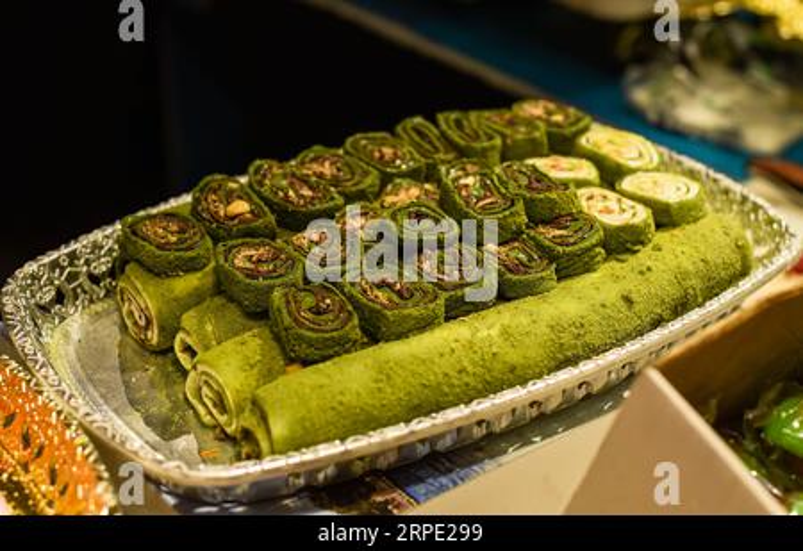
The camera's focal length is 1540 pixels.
Input: Tell me which of point 370,184 and the sliced dessert roll near 313,321 sits nearer to the lens.
Output: the sliced dessert roll near 313,321
Input: Is point 222,446 less than 0.56m from the camera?
Output: no
Input: Kindly provide the distance between the sliced dessert roll near 313,321 and the large green dessert roll near 504,341.
Output: 0.100m
Input: I want to know how far the rolled pastry slice near 232,378 is from the camera.
Output: 0.752m
Input: More than 1.5m between the camera and the large green dessert roll near 504,341?
Output: no
Input: What's the distance to the green pistachio roll near 161,302 from the camera position?
Output: 0.805m
Input: What's the distance from my viewpoint to point 653,459?
Output: 0.632m
